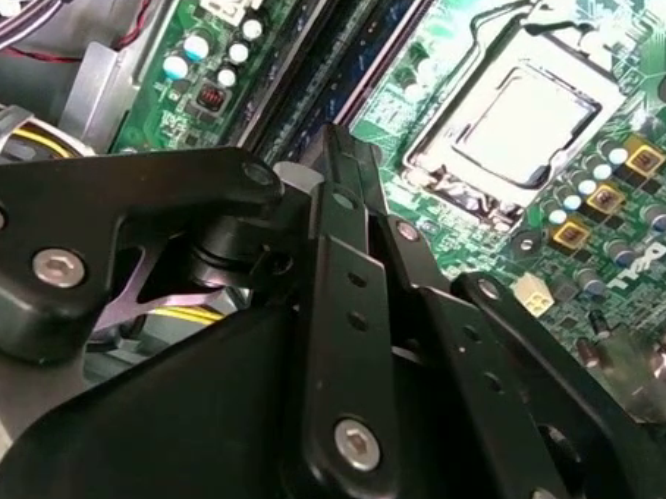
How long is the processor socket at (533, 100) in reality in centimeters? 7.1 centimetres
